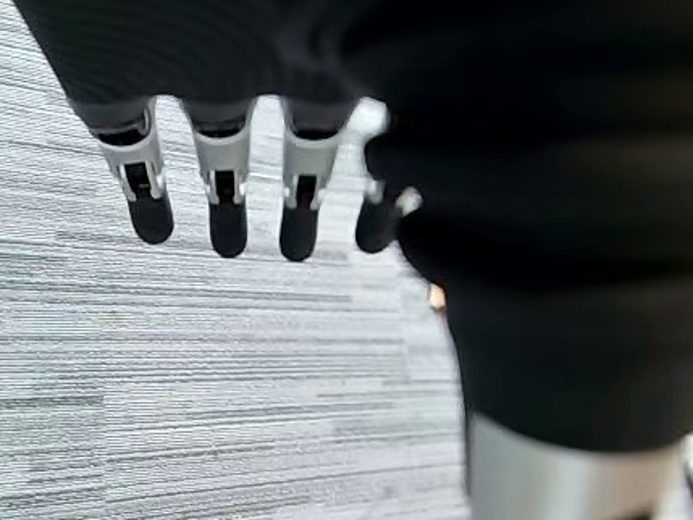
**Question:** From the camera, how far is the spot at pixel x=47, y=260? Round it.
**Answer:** 0.55 m

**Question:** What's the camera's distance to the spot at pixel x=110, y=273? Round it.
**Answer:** 0.58 m

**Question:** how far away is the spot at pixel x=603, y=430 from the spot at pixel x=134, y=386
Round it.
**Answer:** 0.59 m

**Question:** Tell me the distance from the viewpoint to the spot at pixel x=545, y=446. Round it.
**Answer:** 0.06 m

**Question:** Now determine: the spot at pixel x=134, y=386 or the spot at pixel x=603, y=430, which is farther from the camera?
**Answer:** the spot at pixel x=134, y=386

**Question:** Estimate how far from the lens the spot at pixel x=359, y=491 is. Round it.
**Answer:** 0.65 m

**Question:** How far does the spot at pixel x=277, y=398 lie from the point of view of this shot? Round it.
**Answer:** 0.63 m

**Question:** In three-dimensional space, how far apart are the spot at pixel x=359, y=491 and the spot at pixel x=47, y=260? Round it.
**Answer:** 0.48 m

